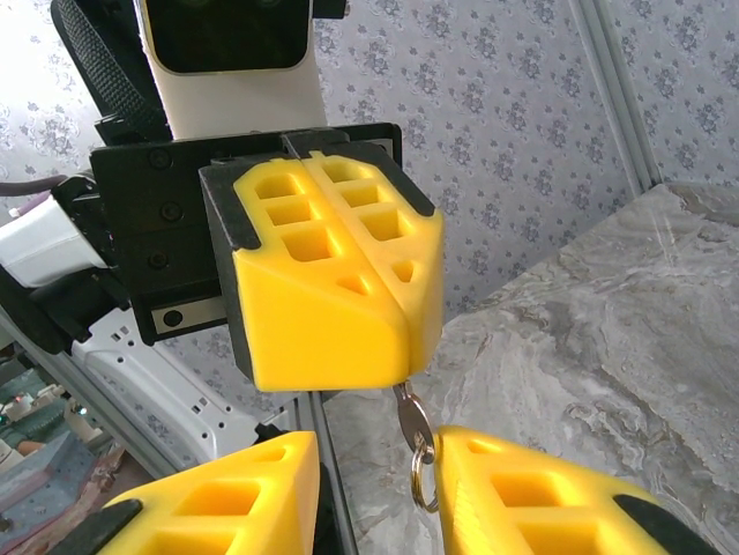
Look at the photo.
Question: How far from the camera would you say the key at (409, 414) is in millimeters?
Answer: 91 mm.

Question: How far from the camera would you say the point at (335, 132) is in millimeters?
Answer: 135 mm.

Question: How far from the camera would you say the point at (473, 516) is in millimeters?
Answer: 61 mm.

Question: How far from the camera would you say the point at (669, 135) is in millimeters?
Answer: 761 mm.

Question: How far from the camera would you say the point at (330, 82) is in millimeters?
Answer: 698 mm.

